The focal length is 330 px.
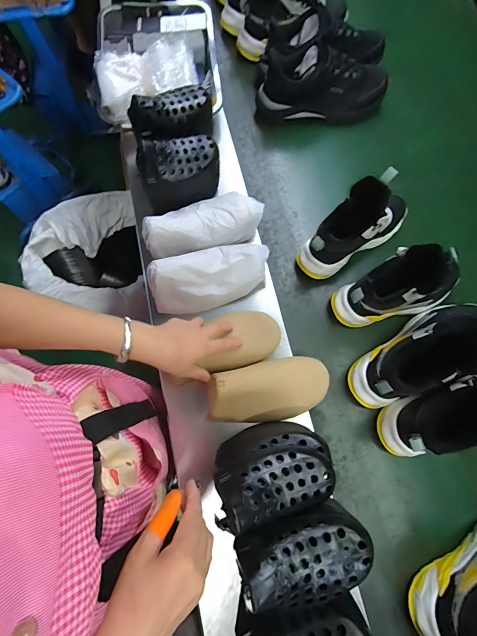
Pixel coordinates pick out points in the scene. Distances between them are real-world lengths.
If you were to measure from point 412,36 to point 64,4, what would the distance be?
3.427 ft

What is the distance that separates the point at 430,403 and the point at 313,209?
433 mm

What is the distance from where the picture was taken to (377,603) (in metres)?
0.511

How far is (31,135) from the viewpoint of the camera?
1368 millimetres

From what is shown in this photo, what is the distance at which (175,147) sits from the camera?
567mm

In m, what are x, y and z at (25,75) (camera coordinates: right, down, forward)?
(-0.797, -0.909, 1.224)

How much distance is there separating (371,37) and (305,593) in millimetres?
1050

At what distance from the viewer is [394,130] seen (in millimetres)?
738

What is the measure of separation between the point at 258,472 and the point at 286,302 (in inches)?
13.12

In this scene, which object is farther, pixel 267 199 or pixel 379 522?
pixel 267 199

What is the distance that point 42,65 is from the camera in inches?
48.18

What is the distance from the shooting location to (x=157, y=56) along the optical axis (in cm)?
64.4

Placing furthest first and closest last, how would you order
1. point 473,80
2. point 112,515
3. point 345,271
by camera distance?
point 473,80
point 345,271
point 112,515

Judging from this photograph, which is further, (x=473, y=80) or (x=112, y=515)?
(x=473, y=80)

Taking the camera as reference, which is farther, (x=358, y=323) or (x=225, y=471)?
(x=358, y=323)

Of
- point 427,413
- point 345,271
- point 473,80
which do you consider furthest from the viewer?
point 473,80

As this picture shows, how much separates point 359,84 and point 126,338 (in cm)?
73.9

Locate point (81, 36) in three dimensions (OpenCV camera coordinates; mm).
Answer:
(-705, -1259, 1463)

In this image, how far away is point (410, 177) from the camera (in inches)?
27.69

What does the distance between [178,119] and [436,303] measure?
0.578 meters

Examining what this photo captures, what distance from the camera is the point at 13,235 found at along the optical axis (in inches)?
56.31

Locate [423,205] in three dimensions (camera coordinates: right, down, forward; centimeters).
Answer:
(39.8, -24.4, 70.5)

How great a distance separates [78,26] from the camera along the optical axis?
4.606 feet
